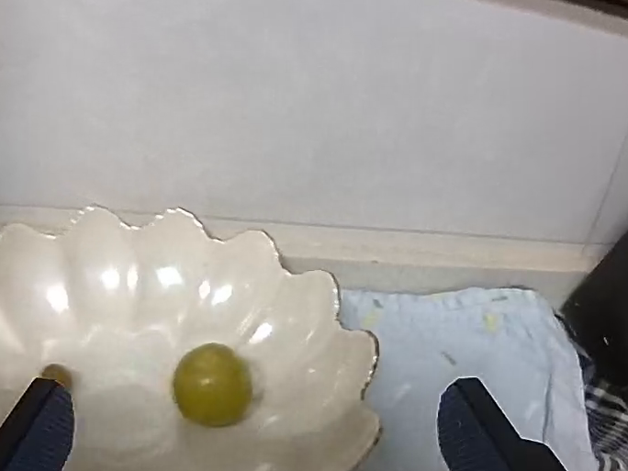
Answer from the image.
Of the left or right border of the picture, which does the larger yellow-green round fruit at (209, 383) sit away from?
right
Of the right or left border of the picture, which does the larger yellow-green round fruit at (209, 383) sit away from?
right
